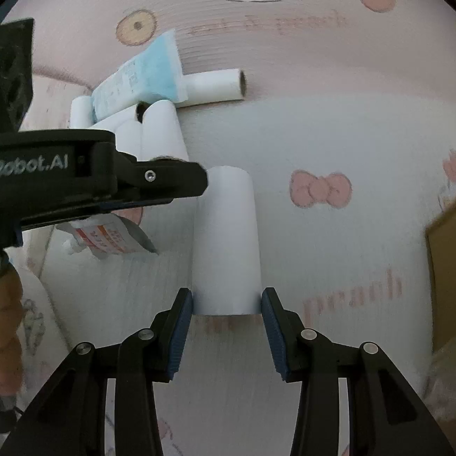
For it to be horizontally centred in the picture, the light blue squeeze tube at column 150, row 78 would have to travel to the right.
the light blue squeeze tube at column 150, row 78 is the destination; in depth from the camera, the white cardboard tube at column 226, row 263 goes farther
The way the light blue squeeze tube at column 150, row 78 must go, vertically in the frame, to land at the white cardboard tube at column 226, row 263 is down.
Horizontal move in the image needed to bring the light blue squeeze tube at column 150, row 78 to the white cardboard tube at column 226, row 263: right.
